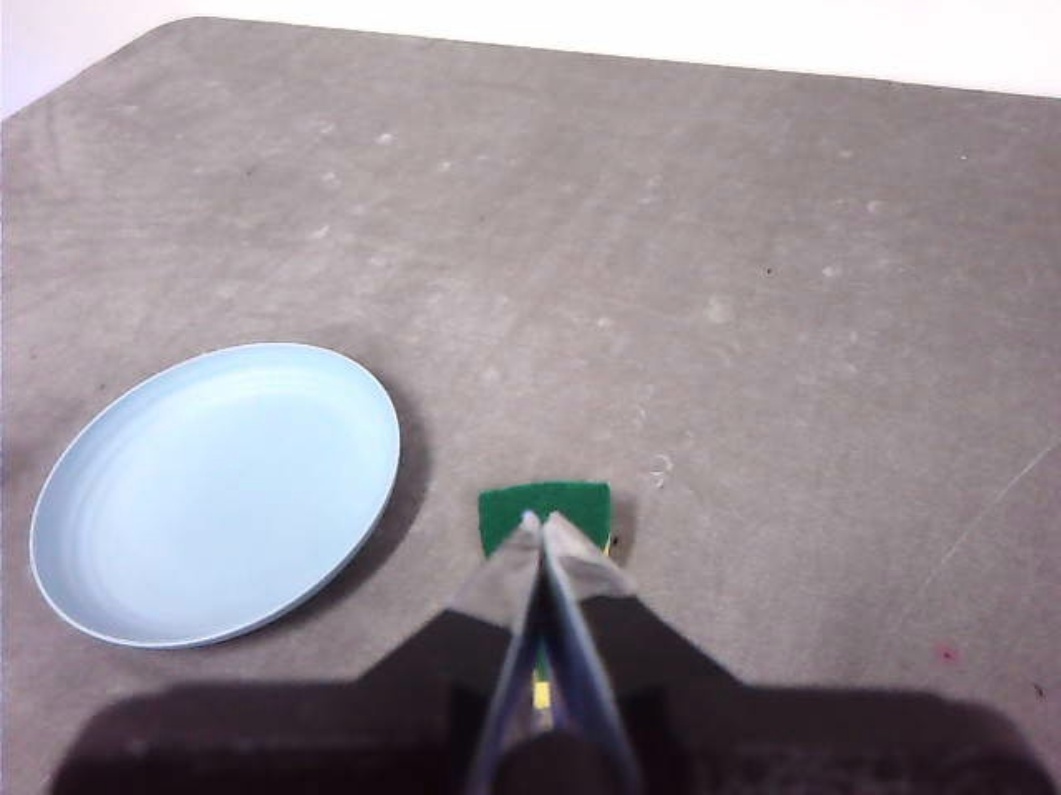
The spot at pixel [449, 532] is 0.0 cm above the tabletop.
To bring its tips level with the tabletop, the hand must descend 23.0 cm.
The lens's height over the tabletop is 34.7 cm.
